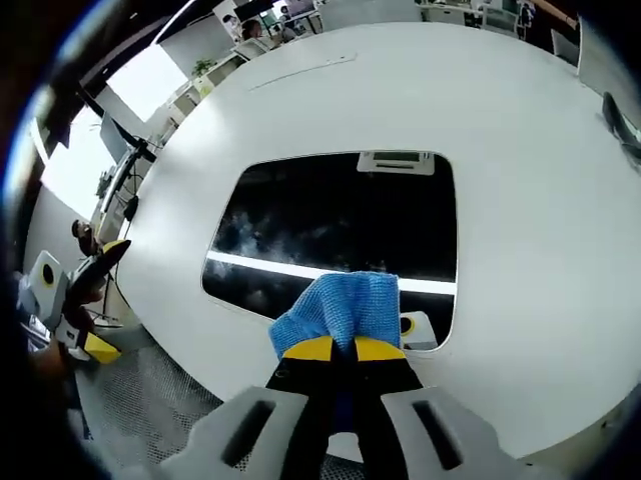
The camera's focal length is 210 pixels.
Question: camera to the cleaning cloth distance pls
Report lengths in meters. Return JSON.
Answer: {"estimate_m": 0.108}

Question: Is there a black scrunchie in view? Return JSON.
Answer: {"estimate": false}

